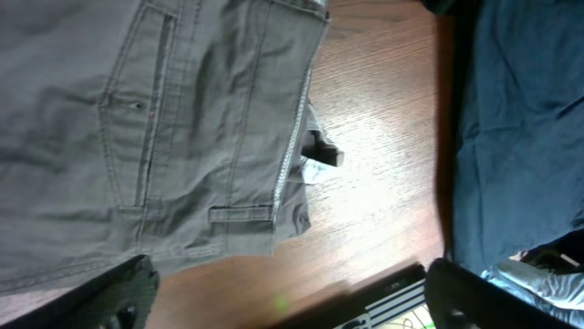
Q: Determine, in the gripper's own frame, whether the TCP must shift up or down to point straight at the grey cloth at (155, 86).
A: Up
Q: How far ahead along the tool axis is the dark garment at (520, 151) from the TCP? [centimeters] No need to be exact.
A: 23 cm
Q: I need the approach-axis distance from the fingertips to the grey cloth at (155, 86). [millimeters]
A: 144 mm
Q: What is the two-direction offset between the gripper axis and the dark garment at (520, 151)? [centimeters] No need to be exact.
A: Right 25 cm; down 5 cm
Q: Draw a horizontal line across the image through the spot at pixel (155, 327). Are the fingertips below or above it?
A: Above
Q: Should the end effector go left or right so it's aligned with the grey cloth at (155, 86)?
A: Left
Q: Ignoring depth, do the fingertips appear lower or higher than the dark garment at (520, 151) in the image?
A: Lower
